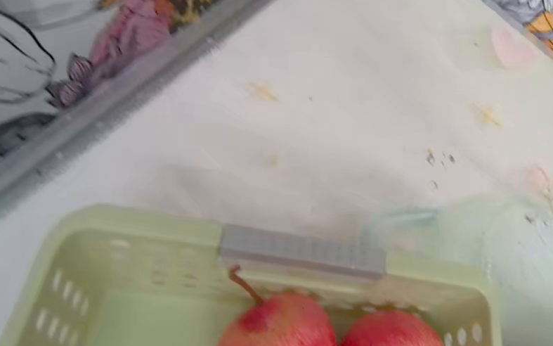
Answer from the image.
distance from camera to the spot at <287, 104>?
[A] 0.207 m [B] 0.372 m
=> [B] 0.372 m
Give an estimate of the distance between the spot at <323, 200> and the spot at <483, 101>.
[A] 0.128 m [B] 0.186 m [C] 0.088 m [D] 0.270 m
=> [B] 0.186 m
I'm wondering how far the spot at <464, 19> is from the spot at <206, 279>.
[A] 0.237 m [B] 0.345 m
=> [B] 0.345 m
Give the range difference of the spot at <464, 19> relative to the spot at <490, 219>.
[A] 0.045 m [B] 0.089 m
=> [B] 0.089 m
how far away is the spot at <323, 200> from the camera in this shot
[A] 0.343 m [B] 0.565 m
=> [A] 0.343 m
Depth reading at the spot at <250, 98>?
[A] 0.369 m [B] 0.570 m
=> [A] 0.369 m
Has the spot at <206, 279> got more than 0.52 m of space between it and the camera?
[A] Yes [B] No
=> [B] No
Estimate the distance between the camera and the spot at <483, 101>.
[A] 0.406 m [B] 0.749 m
=> [A] 0.406 m
